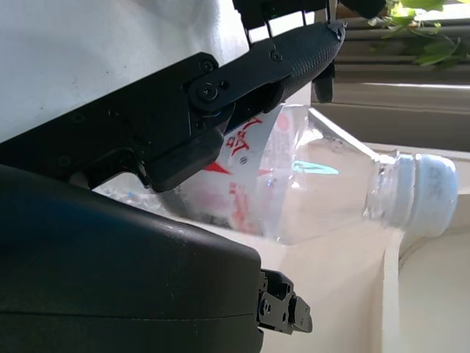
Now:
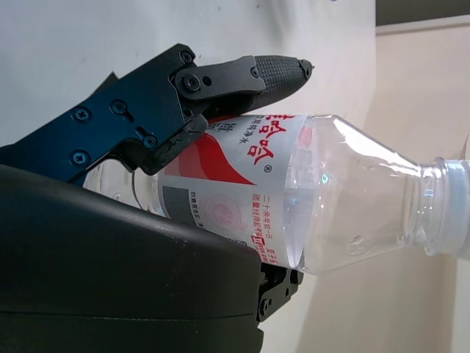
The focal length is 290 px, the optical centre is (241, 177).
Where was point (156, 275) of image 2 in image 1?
on the gripper
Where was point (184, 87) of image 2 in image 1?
on the gripper
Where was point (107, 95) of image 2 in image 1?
on the gripper
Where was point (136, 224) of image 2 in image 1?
on the gripper
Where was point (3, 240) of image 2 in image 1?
on the gripper
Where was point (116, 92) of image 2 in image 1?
on the gripper
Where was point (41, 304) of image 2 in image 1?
on the gripper
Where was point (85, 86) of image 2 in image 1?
out of view
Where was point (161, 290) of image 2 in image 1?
on the gripper
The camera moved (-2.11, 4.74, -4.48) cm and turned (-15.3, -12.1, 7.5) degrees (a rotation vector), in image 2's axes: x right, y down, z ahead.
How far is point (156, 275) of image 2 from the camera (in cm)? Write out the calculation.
Match in image 1: it moves with the camera, so can't triangulate
Estimated depth ~ 6.1 cm
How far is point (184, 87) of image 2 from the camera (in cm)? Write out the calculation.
Match in image 1: it moves with the camera, so can't triangulate
Estimated depth ~ 8.2 cm
